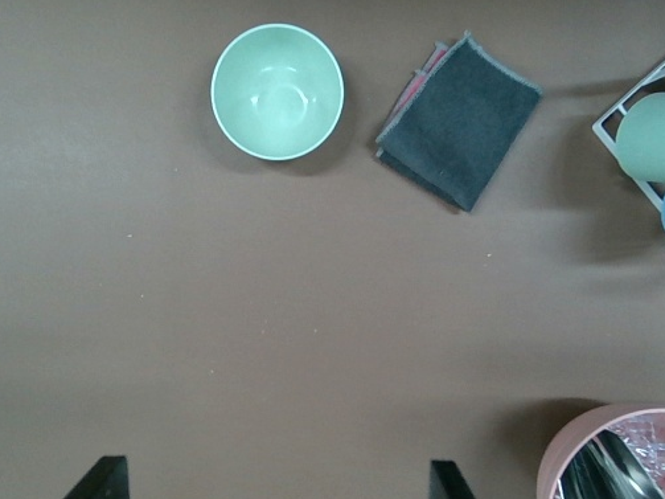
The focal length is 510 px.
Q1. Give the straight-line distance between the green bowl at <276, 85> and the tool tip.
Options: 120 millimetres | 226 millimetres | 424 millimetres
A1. 424 millimetres

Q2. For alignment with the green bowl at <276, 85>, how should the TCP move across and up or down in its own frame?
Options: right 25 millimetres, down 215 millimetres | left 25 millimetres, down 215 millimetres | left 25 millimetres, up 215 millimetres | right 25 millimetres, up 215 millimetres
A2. left 25 millimetres, up 215 millimetres

